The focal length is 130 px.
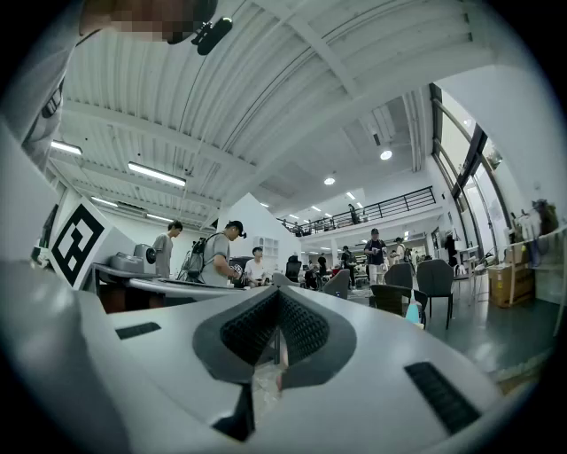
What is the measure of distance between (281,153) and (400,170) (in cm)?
596.0

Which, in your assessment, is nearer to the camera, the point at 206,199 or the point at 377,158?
the point at 206,199

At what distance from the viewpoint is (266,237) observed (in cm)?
457.9

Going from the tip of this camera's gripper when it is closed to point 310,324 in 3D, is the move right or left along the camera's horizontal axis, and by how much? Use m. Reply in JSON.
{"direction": "right", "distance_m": 0.024}

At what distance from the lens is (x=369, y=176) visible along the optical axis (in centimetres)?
529.6

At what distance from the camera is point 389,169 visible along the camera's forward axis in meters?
4.758

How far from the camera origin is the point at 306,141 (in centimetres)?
153.2

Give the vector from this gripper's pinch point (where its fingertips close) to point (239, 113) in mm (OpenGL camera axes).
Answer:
(-512, 1417, -1237)

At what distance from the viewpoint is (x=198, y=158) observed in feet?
6.575

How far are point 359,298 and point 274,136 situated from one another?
374.8 cm

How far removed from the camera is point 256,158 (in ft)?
7.021

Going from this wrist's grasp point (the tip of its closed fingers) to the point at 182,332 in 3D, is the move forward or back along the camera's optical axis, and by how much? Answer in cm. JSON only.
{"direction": "back", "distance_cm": 6.7}

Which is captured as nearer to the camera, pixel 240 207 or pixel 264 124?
pixel 264 124

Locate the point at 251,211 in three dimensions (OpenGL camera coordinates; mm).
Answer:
(-1010, 391, -4359)

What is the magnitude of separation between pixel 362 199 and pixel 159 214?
8.359 m

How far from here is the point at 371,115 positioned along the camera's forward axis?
2952 millimetres

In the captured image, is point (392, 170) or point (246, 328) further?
point (392, 170)

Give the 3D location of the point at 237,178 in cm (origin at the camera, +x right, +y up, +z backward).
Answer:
(-91.9, 93.6, -266.4)

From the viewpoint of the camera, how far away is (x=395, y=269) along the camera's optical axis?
146.9cm

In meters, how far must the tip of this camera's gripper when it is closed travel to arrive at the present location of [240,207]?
4.116

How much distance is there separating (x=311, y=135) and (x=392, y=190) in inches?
221.70

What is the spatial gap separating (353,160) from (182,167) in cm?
588.9

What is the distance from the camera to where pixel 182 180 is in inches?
77.56

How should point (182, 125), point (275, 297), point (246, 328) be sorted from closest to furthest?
point (246, 328) → point (275, 297) → point (182, 125)

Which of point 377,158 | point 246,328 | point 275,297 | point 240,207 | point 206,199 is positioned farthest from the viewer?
point 377,158

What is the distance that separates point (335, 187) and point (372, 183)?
1776mm

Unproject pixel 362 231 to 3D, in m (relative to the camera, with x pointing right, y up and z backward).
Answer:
(3.586, -0.380, -5.398)
